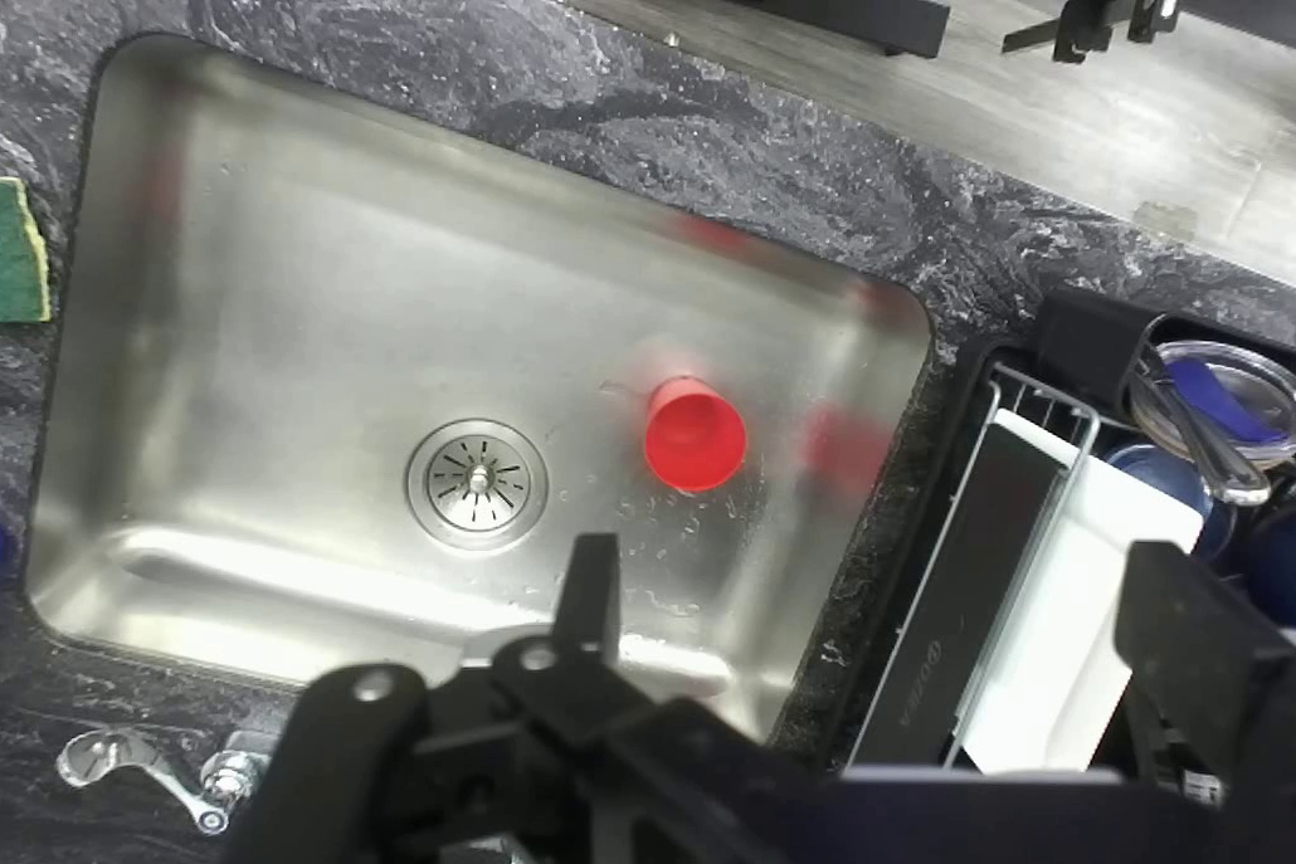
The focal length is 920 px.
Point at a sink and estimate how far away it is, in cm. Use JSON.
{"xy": [341, 289], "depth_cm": 68.5}
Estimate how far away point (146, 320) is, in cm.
66.7
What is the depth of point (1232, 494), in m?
0.36
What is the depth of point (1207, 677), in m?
0.14
